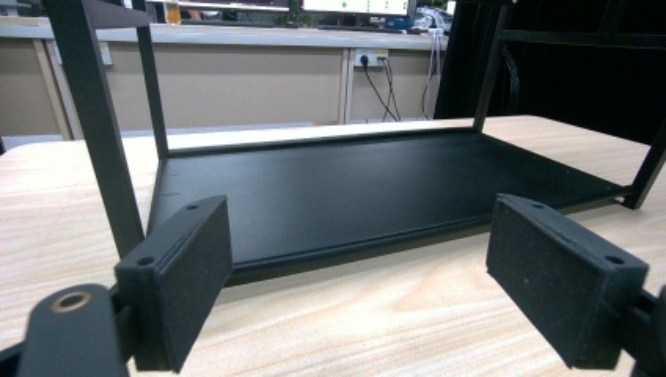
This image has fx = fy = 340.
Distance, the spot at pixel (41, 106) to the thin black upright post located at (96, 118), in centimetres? Approximately 143.9 centimetres.
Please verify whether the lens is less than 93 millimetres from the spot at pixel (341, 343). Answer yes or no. no
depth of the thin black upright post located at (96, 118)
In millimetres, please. Estimated at 150 millimetres.
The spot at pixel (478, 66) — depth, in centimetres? Estimated at 130.3 centimetres.
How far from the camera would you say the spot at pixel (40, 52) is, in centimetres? 113.2 centimetres or so.
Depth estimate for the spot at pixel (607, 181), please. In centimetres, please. 31.1 centimetres.
